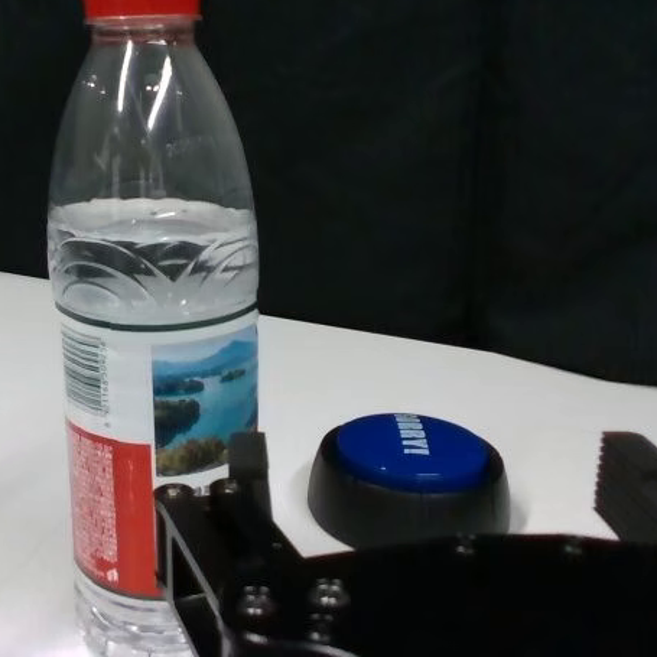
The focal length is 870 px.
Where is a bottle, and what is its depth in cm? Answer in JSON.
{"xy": [152, 327], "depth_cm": 24.2}
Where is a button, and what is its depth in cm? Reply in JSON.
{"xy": [410, 472], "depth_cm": 35.5}
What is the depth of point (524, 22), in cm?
53.0
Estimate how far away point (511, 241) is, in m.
0.58
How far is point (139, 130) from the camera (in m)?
0.24
